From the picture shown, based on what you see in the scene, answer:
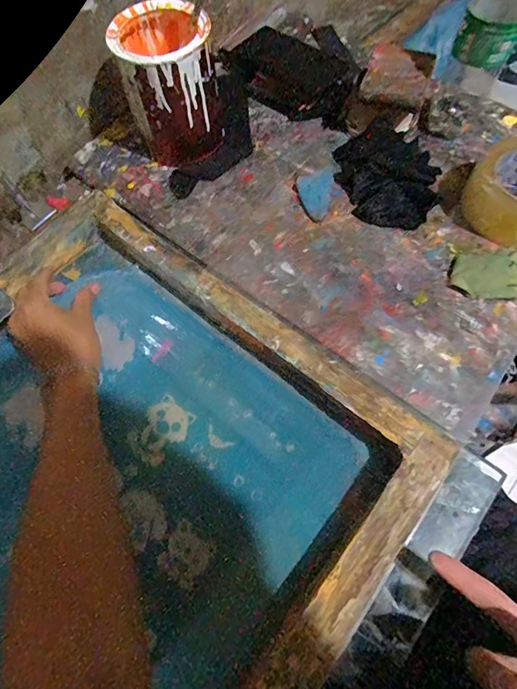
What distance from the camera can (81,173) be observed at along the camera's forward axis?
1.695 ft

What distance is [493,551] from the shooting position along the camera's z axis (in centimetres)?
39.2

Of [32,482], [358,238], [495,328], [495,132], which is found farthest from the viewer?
[495,132]

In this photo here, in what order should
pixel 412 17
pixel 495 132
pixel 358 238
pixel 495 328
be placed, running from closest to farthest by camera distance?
pixel 495 328
pixel 358 238
pixel 495 132
pixel 412 17

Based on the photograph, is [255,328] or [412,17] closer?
[255,328]

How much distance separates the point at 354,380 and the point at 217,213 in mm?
259

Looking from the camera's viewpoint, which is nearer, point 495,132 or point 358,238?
point 358,238

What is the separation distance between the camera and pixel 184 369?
1.354 ft

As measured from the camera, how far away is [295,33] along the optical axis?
0.59m

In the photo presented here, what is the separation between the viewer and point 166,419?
1.294ft

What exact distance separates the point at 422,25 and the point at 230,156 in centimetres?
64.4

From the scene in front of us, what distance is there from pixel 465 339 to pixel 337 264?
0.15 metres

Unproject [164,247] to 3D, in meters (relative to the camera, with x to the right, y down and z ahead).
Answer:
(-0.098, -0.102, 0.431)

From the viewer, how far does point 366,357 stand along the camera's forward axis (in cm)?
41.2

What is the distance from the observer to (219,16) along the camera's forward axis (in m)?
0.59

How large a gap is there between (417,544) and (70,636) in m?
0.27

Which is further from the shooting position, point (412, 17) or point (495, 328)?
point (412, 17)

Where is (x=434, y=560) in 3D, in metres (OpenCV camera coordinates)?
(0.123, 0.151, 0.304)

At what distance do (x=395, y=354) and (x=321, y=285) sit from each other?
0.344 feet

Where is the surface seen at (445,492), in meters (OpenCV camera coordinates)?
(0.158, 0.126, 0.366)

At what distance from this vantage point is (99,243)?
0.47 meters

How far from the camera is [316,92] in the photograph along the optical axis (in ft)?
1.83

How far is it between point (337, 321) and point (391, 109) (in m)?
0.26
